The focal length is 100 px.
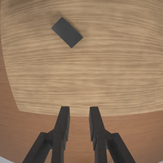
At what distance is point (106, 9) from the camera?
17.0 cm

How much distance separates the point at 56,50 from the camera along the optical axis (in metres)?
0.212

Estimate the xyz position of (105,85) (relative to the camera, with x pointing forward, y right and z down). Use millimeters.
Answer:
(244, 58, 10)

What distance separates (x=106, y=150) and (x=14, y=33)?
82.62 inches

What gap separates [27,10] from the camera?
0.170 m

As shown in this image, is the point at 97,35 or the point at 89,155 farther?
the point at 89,155

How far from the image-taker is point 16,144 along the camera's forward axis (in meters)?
1.725

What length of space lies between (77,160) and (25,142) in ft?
3.968

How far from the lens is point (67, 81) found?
24.2cm

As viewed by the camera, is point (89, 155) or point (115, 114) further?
point (89, 155)

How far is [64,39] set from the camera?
0.183 meters

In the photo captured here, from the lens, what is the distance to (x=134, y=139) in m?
1.414

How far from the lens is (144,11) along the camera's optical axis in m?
0.163

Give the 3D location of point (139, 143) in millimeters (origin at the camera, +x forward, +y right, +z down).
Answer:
(1496, 1150, 1221)

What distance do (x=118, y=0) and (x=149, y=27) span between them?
0.096 m

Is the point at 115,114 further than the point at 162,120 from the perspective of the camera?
No

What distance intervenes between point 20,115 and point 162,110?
7.023 feet
